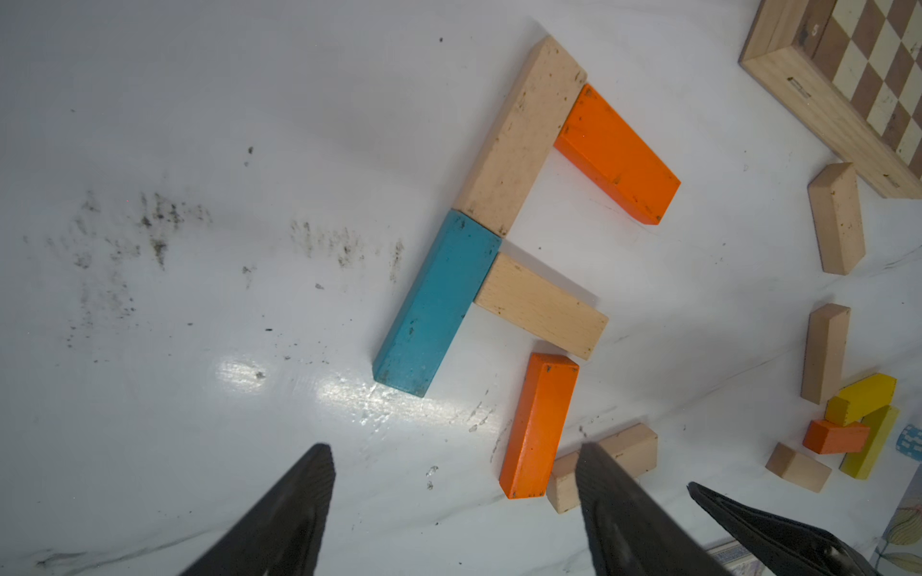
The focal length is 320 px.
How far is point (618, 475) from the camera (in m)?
0.078
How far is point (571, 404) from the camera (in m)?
0.227
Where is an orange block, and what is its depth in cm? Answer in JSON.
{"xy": [597, 140], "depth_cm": 17.4}
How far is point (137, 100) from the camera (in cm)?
12.3
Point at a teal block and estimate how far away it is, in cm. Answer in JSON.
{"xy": [466, 246], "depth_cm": 16.2}
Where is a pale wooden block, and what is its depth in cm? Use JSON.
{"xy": [516, 294], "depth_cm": 17.8}
